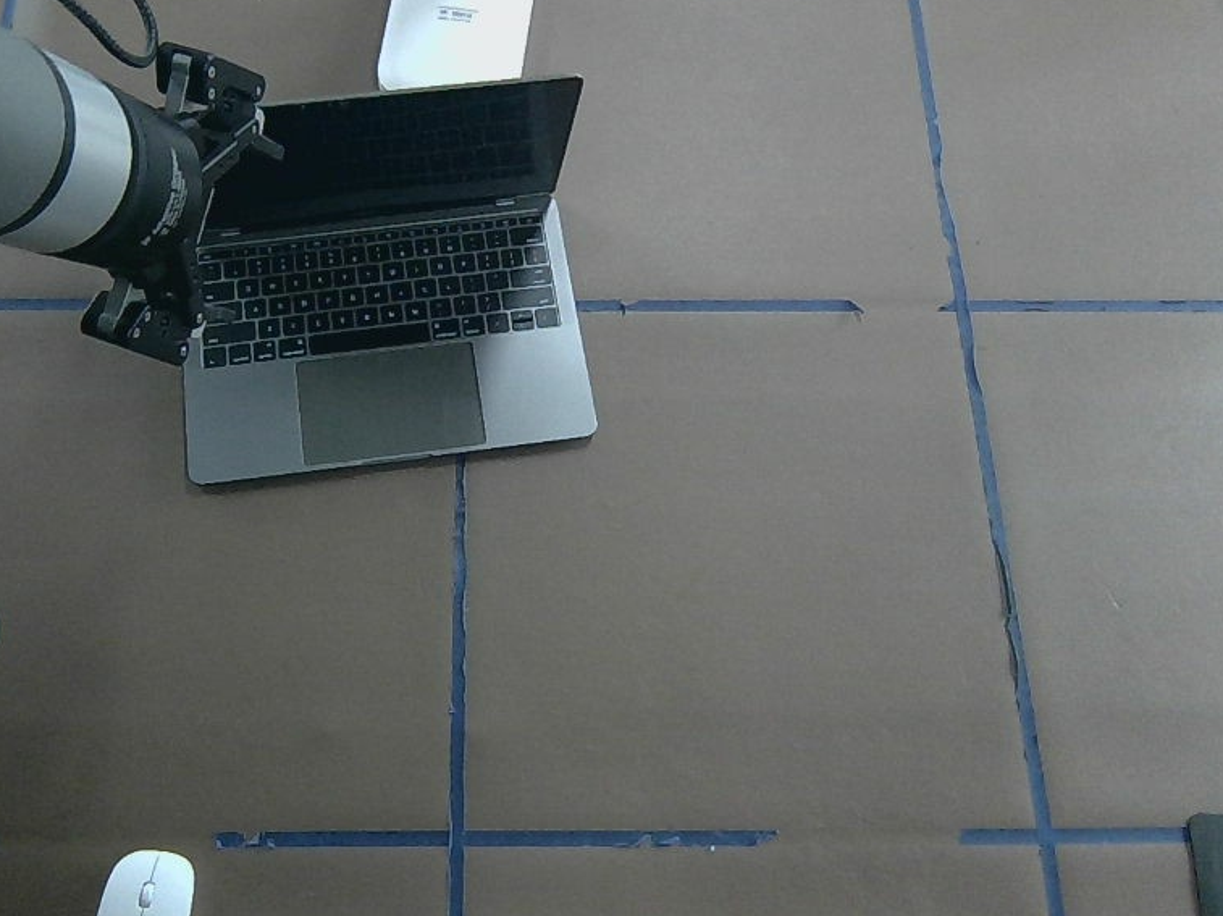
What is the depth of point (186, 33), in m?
0.987
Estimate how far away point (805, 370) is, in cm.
88.5
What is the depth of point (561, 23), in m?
1.000
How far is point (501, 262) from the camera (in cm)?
89.9
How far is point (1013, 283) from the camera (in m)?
0.905
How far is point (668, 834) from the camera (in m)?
0.760
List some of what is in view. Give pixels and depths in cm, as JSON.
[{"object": "white desk lamp", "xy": [459, 5], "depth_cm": 96.9}]
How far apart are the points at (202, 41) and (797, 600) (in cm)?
68.3
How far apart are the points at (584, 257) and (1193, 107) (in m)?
0.551
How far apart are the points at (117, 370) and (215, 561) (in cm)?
17.7
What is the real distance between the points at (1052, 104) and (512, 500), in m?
0.590
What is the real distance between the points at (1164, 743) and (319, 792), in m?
0.588
